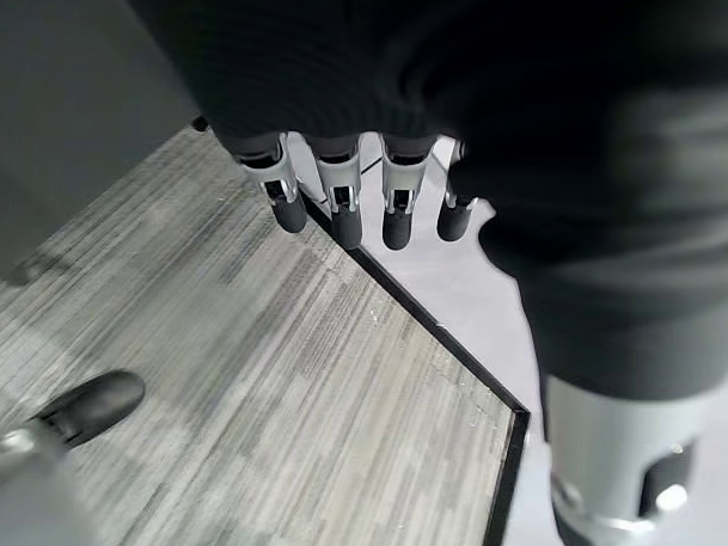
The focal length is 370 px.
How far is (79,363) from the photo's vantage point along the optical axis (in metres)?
0.505

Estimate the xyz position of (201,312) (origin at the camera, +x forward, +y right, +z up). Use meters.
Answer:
(0.621, -0.266, -0.066)

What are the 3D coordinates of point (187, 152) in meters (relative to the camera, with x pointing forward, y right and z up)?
(0.675, -0.306, 0.208)

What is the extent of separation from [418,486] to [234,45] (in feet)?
3.191

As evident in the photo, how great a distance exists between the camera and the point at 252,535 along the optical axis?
59.5cm

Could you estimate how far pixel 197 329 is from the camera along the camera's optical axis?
0.612m

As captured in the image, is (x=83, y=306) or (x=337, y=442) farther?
(x=337, y=442)

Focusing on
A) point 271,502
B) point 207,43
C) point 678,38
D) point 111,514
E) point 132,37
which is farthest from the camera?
point 271,502

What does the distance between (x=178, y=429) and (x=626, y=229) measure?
25.46 inches

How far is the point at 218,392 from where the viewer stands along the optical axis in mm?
609

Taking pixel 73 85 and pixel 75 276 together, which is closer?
pixel 73 85

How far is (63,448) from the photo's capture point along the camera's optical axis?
47.4cm

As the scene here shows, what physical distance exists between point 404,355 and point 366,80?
0.887 metres

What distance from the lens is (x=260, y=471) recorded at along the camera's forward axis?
62.4cm

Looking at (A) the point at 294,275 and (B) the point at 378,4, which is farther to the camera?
(A) the point at 294,275

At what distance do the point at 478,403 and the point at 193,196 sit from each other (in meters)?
0.926

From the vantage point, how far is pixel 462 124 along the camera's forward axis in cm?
6.2

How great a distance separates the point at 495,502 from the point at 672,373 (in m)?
1.115

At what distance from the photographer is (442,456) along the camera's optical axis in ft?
3.059

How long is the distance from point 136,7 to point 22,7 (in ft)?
0.672

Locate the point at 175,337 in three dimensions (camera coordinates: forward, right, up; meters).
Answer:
(0.588, -0.293, -0.102)

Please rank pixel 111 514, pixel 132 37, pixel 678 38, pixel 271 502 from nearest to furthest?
pixel 678 38 < pixel 132 37 < pixel 111 514 < pixel 271 502

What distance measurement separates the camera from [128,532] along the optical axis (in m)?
0.497
